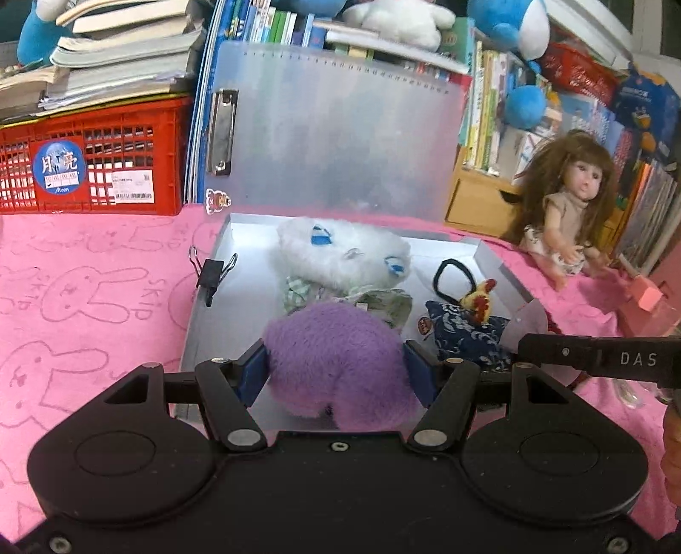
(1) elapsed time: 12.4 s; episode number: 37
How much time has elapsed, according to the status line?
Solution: 12.4 s
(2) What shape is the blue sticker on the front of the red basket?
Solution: Round
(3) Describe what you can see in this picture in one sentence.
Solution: A black gripper holds a fluffy purple item over a white tray of soft objects on a pink cloth, with books, a red basket, plush toys and a long-haired doll behind it.
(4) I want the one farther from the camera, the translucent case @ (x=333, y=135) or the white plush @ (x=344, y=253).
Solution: The translucent case.
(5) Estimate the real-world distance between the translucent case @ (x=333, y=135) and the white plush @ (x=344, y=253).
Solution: Approximately 0.236 metres.
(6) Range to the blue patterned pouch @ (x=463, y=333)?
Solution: Approximately 0.214 metres.
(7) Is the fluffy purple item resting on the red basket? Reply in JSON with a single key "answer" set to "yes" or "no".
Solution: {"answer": "no"}
